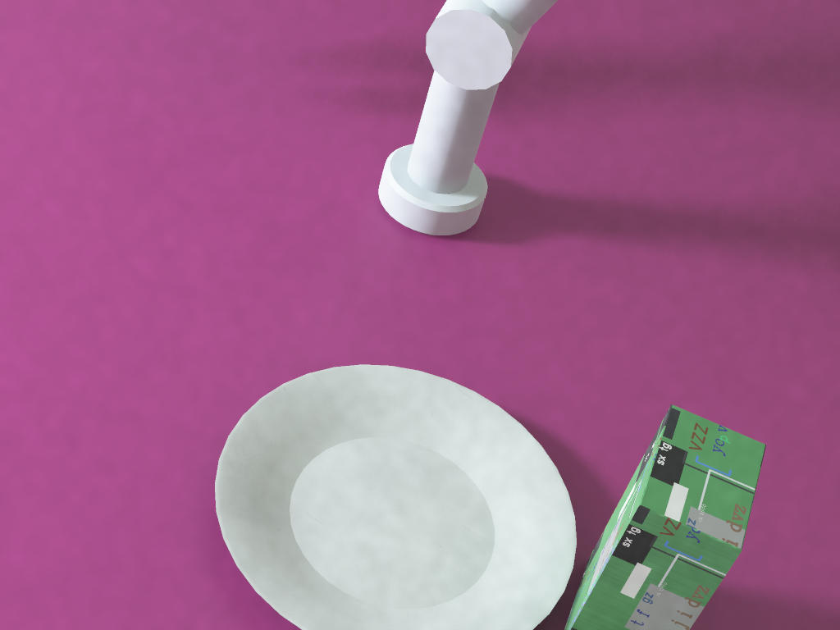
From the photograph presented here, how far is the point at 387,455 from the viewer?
3.340 feet

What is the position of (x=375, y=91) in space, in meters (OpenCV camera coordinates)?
(-0.044, -0.220, 1.348)

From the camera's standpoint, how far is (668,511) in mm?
810

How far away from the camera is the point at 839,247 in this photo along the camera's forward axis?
1.339 metres

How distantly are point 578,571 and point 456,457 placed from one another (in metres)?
0.124

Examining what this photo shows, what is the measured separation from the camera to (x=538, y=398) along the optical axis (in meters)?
1.101

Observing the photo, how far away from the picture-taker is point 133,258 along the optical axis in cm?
110.9

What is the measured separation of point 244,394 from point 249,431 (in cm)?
5.8

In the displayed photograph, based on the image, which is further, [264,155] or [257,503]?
[264,155]

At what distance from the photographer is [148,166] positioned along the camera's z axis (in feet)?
3.915

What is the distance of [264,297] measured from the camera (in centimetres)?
111.2

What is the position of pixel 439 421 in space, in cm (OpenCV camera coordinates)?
(1.5, 8.1, 104.4)

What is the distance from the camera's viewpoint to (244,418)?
3.232 feet

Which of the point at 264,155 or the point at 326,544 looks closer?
the point at 326,544

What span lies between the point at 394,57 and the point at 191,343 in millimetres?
468

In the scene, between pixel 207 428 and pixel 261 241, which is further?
pixel 261 241

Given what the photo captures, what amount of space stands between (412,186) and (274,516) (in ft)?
1.199
